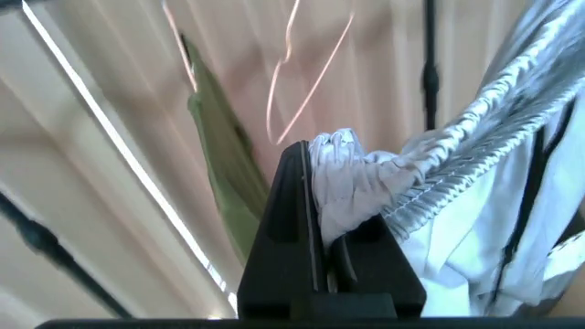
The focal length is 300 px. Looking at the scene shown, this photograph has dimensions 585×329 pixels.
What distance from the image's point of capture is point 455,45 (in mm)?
810

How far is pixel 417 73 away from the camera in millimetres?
816

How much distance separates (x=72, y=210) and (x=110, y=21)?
1.436 ft

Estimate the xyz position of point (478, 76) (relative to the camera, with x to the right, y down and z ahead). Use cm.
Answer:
(57.0, -26.6, 88.5)

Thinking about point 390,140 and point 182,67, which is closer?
point 182,67

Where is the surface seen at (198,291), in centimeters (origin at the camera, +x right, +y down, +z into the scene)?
(-28.9, 41.1, 96.4)

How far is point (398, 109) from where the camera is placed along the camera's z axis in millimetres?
854

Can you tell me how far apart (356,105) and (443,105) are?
0.313m

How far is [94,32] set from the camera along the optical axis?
0.554m

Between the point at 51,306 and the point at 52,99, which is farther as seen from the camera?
the point at 51,306

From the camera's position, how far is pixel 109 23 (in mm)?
562

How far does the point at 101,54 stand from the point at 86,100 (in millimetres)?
101

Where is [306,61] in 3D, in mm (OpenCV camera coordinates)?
(44, -246, 709)

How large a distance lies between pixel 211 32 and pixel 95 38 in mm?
215

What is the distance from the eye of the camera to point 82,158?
66.0cm

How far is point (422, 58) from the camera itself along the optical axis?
0.796 metres

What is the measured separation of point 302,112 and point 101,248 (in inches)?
24.67

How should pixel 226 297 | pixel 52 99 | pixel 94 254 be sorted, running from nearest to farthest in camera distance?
pixel 52 99 < pixel 94 254 < pixel 226 297

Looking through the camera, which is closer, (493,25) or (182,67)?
(182,67)

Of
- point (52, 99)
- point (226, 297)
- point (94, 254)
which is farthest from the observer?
point (226, 297)

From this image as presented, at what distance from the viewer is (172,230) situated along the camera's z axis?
823mm

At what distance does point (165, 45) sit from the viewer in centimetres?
61.0

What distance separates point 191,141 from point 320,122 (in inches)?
13.16
